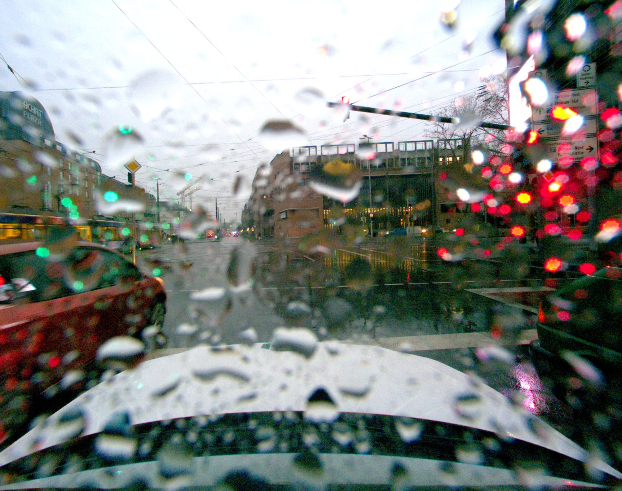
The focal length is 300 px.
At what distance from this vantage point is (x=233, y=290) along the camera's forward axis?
25.0ft

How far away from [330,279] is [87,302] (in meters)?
7.18

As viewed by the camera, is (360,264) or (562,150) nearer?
(562,150)

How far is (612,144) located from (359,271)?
32.4 meters

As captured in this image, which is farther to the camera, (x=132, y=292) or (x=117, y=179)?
(x=117, y=179)

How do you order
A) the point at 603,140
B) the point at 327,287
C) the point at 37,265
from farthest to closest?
the point at 603,140 → the point at 327,287 → the point at 37,265

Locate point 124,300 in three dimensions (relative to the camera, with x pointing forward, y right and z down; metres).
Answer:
(3.47, -2.26, 0.65)

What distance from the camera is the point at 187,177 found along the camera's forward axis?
10718 mm

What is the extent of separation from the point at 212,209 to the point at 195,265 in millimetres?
44553

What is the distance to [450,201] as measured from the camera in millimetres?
67065

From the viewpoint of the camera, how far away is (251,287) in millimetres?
8133

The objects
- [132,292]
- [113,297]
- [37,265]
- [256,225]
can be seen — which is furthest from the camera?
[256,225]

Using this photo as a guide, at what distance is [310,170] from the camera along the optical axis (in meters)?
66.2

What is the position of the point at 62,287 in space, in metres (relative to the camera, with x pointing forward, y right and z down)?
(2.82, -2.51, 0.42)

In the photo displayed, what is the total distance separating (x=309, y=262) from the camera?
1431 cm

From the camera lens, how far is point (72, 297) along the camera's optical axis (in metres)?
2.69

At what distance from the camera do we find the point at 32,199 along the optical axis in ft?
164

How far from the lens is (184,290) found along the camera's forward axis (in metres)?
7.63

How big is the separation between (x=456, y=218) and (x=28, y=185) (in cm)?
8400

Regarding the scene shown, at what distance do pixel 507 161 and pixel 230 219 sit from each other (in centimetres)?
4923

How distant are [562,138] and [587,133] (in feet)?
2.67

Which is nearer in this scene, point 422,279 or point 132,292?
point 132,292

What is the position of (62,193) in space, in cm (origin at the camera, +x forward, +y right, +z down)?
(5959, -5388, -1105)
